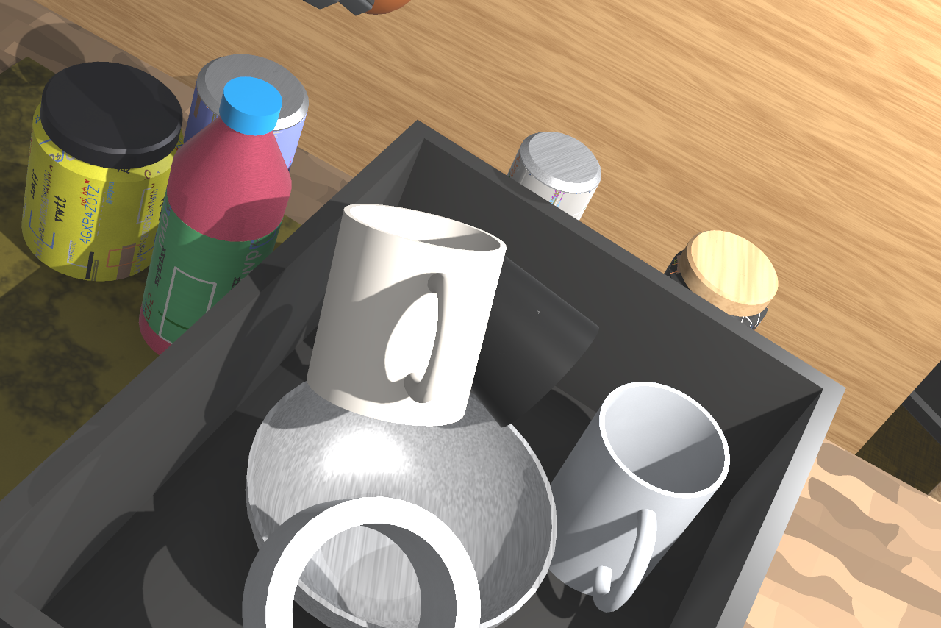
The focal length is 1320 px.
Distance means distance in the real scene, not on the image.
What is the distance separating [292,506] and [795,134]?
2.087 ft

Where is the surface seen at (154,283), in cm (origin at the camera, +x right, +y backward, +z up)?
(-17.9, -74.3, 1.7)

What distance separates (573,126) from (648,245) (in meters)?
0.144

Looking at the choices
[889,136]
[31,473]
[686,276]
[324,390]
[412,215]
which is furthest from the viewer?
[889,136]

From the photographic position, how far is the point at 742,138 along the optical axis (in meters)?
1.176

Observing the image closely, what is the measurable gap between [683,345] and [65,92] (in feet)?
1.262

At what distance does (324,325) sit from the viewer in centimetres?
64.3

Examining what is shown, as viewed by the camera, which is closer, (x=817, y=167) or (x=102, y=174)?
(x=102, y=174)

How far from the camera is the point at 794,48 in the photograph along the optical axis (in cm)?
110.5

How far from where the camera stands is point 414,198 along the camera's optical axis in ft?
2.695

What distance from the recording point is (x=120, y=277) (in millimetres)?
791

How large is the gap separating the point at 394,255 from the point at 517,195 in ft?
0.614

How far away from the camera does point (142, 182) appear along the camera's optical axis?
0.737 meters

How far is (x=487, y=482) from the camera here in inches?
29.64

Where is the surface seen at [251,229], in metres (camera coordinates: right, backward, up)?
(-0.116, -0.696, 0.045)

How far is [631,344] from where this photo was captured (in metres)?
0.806

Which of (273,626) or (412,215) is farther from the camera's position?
(412,215)
